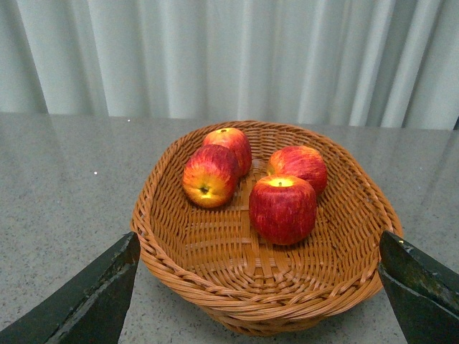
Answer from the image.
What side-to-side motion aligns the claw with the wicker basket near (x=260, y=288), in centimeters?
That's 1.8 cm to the right.

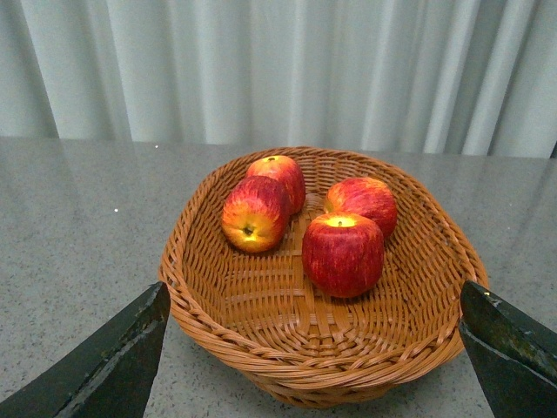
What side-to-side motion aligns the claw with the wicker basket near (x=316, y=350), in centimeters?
That's 1.8 cm to the right.

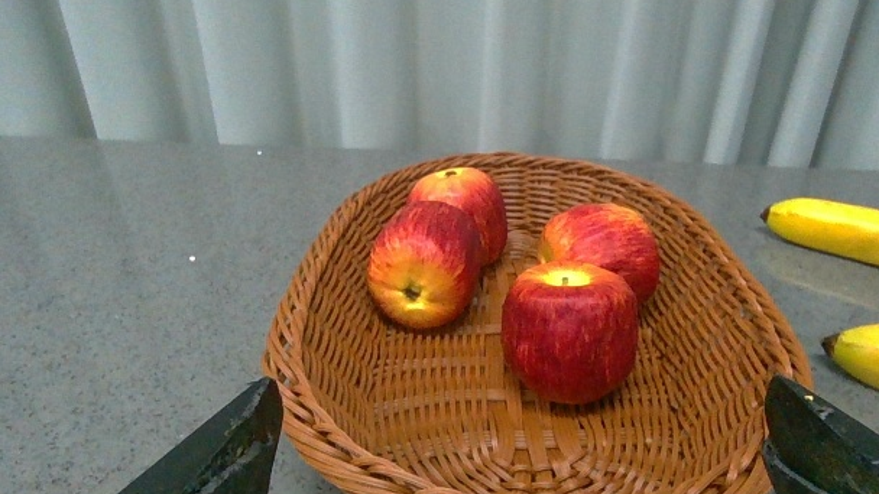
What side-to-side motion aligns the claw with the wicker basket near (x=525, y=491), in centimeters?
That's 1.8 cm to the right.

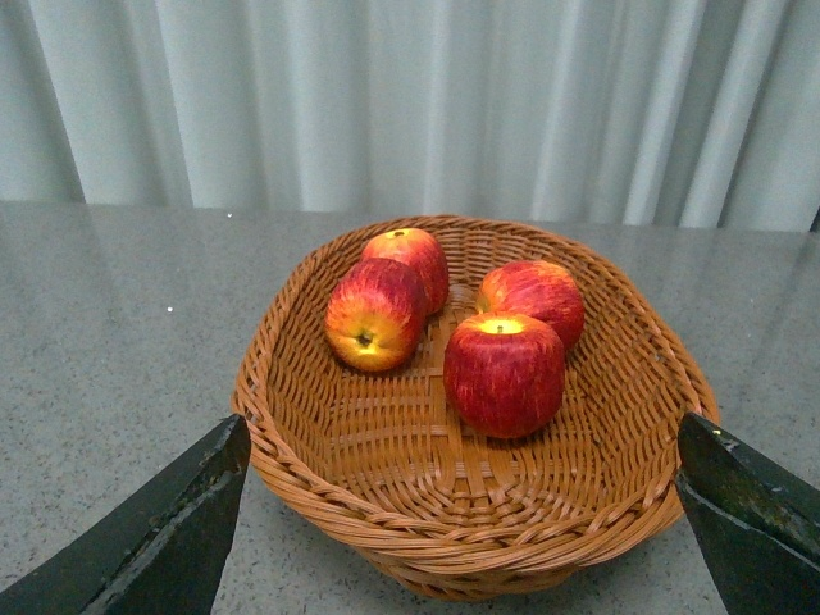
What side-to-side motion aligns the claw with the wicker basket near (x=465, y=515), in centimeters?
That's 1.8 cm to the right.

